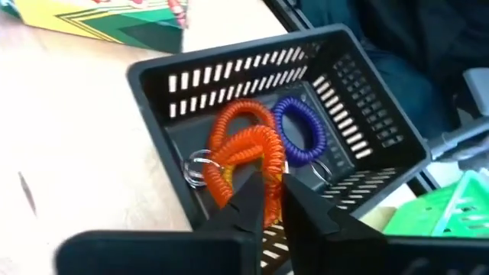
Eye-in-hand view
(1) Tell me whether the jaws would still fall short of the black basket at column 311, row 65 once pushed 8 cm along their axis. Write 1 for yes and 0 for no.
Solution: 1
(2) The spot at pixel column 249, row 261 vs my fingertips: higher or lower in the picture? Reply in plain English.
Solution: The spot at pixel column 249, row 261 is lower in the picture.
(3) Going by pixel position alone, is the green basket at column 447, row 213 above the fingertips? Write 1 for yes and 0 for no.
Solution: 0.
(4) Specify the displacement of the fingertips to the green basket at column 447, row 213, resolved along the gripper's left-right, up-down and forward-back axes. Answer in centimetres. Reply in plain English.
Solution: 11.1 cm to the right, 3.6 cm down and 2.8 cm forward to get there.
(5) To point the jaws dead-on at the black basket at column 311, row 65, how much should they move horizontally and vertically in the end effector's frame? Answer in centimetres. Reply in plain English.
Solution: That's 4.0 cm to the right and 4.5 cm up.
